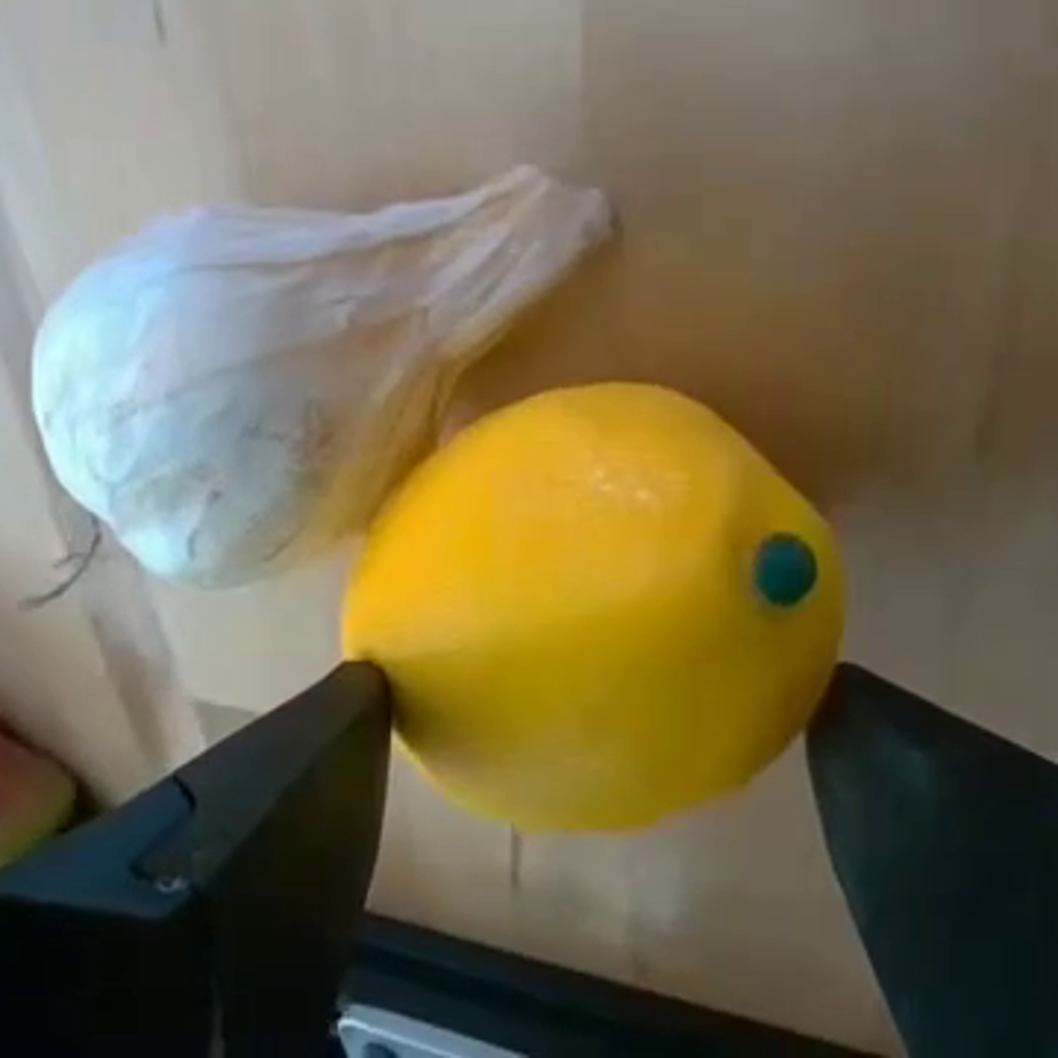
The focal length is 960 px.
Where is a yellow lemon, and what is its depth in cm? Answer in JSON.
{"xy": [595, 589], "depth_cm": 9.1}
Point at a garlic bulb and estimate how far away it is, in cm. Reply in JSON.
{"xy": [257, 348], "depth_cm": 10.2}
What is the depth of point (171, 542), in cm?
10.9
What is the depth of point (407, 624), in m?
0.101
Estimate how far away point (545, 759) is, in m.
0.096
